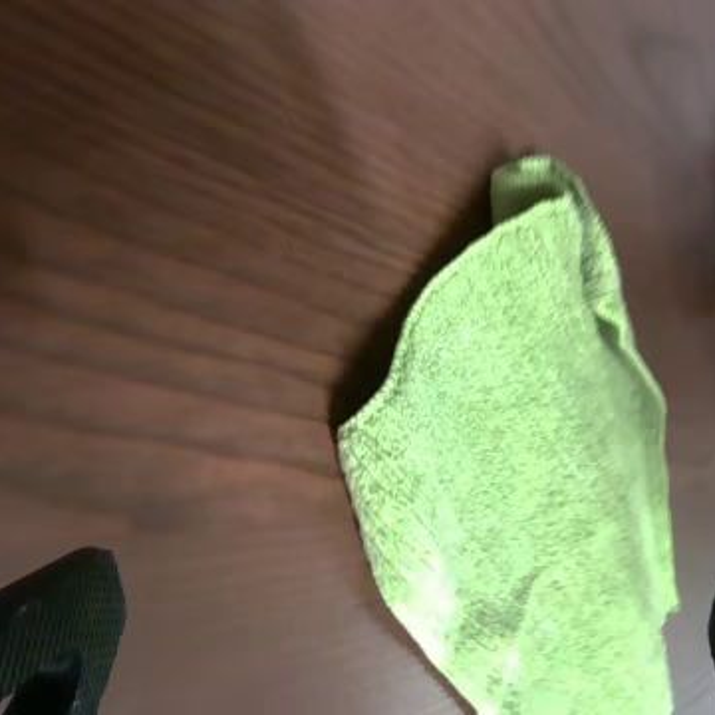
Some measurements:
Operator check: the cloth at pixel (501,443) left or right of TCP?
Right for the cloth at pixel (501,443).

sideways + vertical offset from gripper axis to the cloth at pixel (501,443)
It's 37 millimetres to the right and 75 millimetres down.

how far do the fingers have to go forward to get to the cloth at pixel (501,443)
151 millimetres in the pointing direction.

